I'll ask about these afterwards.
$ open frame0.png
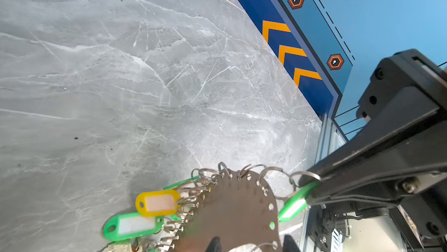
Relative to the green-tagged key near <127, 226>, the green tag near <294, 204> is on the right in the image.
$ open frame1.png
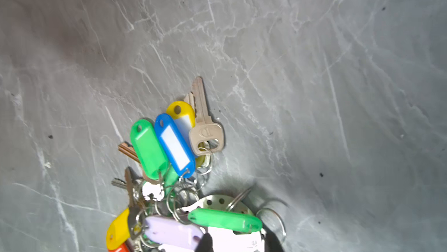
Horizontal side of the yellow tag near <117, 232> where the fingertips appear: right
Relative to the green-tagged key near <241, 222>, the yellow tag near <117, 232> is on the left in the image.
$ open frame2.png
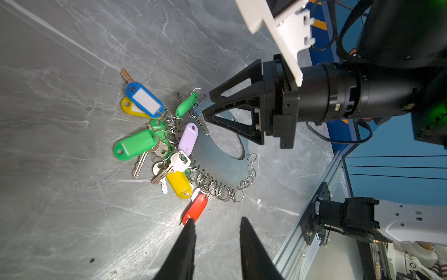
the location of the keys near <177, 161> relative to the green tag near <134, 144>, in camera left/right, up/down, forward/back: 0.044 m right, 0.020 m down and 0.020 m forward
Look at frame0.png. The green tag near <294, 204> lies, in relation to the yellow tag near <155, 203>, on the right side of it in the image.
